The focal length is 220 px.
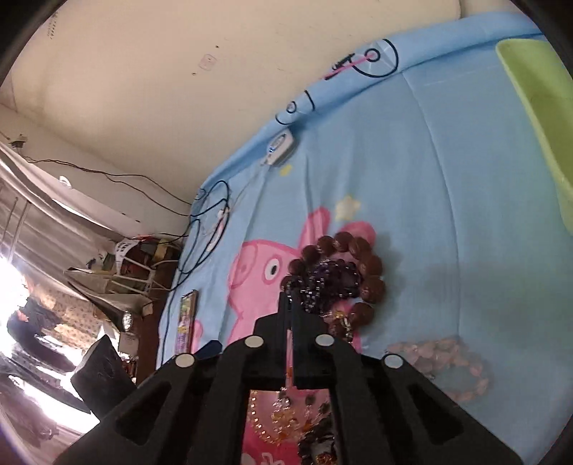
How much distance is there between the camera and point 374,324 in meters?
0.130

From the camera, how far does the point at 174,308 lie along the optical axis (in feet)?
1.547

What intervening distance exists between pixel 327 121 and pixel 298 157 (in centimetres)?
7.1

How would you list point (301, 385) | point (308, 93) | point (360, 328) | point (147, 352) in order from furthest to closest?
point (147, 352) → point (308, 93) → point (360, 328) → point (301, 385)

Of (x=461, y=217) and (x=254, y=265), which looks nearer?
(x=461, y=217)

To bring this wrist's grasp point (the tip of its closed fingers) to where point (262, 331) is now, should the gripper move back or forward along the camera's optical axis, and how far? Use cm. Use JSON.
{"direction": "back", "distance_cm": 4.1}

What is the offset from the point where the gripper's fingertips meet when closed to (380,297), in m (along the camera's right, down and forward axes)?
(0.057, -0.002, 0.000)

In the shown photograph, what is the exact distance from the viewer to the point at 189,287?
0.431 m

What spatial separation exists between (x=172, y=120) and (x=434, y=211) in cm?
53.0

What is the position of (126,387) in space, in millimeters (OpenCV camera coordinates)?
(-168, 149, 144)

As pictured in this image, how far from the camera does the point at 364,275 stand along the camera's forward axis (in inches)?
5.43

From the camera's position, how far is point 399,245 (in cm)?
13.9

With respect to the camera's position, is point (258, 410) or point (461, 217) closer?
point (461, 217)

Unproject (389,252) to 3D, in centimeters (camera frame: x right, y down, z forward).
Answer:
(7.1, 0.6, 14.2)

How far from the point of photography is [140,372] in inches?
21.93

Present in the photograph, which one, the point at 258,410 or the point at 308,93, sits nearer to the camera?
the point at 258,410

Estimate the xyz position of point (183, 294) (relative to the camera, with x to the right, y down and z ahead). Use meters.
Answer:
(-0.237, 0.114, 0.449)

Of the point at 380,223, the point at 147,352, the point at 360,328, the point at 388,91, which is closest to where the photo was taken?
the point at 360,328

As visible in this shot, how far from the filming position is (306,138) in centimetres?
30.6

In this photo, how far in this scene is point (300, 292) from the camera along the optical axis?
17.1 cm

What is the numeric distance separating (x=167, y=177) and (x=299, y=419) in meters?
0.728

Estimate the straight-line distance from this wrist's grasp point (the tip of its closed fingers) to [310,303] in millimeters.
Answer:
32

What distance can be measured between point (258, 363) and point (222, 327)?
22.7 cm

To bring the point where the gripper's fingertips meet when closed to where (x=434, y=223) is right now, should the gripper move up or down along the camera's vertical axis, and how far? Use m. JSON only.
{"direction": "up", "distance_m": 0.051}

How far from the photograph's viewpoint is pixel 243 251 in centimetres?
31.0

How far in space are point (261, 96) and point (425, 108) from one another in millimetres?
285

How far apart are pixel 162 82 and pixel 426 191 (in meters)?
0.486
